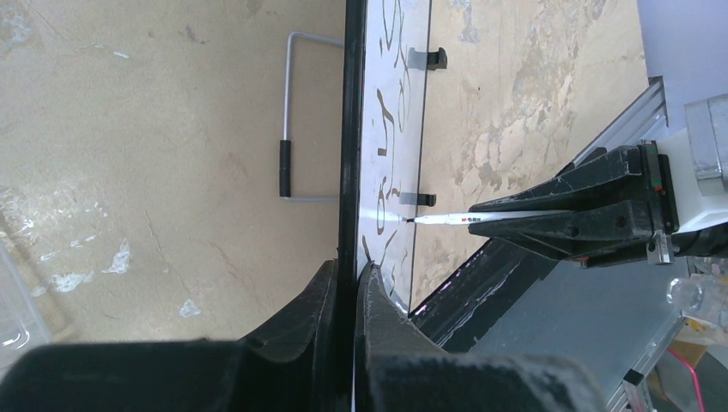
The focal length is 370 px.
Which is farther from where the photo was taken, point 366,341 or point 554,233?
point 554,233

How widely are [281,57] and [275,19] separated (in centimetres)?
3.2

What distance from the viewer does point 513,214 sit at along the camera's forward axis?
29.4 centimetres

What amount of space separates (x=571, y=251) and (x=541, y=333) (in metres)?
0.37

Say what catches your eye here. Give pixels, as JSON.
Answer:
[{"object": "wire stand", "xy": [285, 163]}, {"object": "marker", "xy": [447, 220]}]

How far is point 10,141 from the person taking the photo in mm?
253

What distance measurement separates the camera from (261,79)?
0.33 m

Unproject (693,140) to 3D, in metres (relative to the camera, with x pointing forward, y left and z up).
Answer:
(0.192, -0.171, 0.036)

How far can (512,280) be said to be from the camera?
53.4 cm

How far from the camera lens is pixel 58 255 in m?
0.28

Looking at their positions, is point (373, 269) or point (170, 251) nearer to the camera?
point (373, 269)

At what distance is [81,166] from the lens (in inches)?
10.79

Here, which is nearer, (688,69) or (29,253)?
(29,253)

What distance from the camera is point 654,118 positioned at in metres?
0.67

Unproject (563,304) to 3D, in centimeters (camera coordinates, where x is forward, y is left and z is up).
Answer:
(61.3, -32.5, -15.9)

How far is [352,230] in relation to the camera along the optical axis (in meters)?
0.11

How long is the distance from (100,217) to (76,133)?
0.07m
